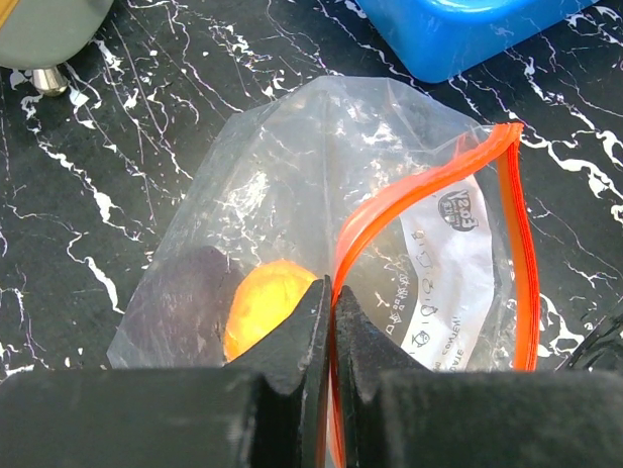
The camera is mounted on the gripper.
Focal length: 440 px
point <91, 441> depth value: 3.1 cm
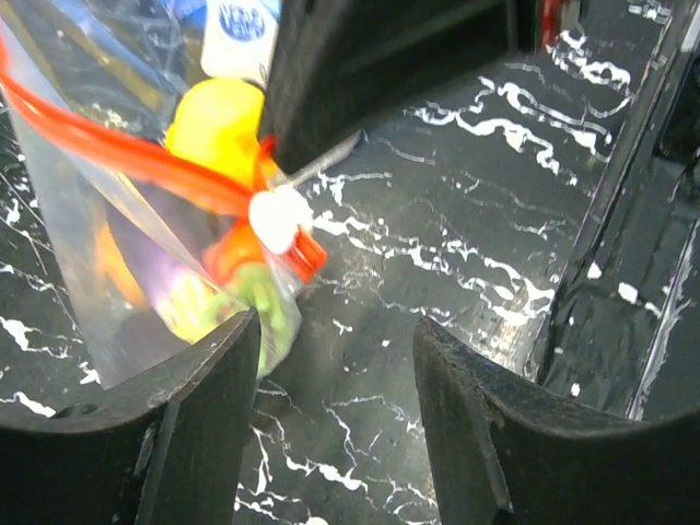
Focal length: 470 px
point <523, 202> depth value: 38.9 cm
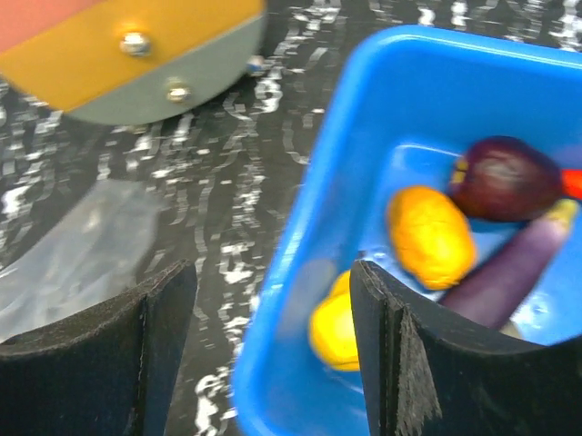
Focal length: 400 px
point <465, 342> depth value: 6.9 cm
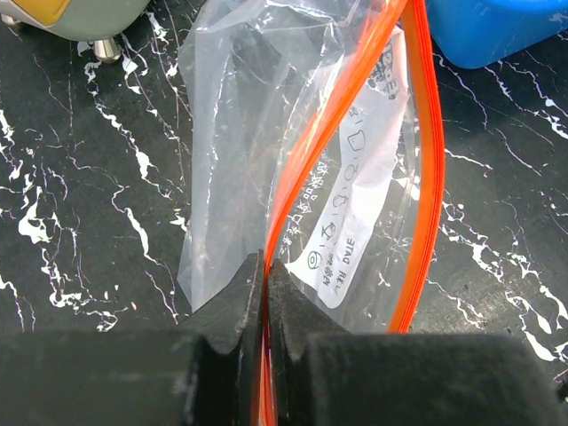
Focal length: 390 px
point <174, 224> depth value: 34.7 cm
